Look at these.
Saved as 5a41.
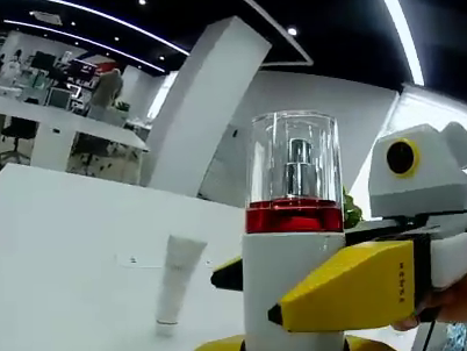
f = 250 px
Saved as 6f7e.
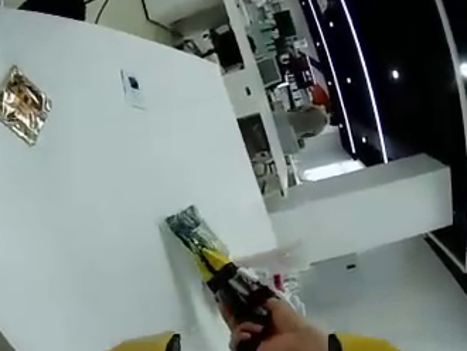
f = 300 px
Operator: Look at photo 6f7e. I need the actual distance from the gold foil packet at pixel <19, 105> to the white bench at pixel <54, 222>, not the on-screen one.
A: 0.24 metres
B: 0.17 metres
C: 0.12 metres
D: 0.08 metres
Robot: C
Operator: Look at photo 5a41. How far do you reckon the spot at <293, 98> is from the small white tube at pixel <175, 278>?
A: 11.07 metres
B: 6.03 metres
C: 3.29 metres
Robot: C
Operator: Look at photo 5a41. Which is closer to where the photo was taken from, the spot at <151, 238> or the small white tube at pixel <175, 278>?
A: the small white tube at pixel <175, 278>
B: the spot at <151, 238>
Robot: A
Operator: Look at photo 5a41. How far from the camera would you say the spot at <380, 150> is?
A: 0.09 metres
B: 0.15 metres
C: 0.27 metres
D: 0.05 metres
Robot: B
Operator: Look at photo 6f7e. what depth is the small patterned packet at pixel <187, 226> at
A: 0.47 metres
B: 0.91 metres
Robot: A
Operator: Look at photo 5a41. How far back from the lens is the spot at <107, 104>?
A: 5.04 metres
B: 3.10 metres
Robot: B
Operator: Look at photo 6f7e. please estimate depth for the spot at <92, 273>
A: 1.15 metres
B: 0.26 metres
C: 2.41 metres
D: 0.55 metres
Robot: B
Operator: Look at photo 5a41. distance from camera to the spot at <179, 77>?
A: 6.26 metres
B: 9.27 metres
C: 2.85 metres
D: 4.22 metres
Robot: C
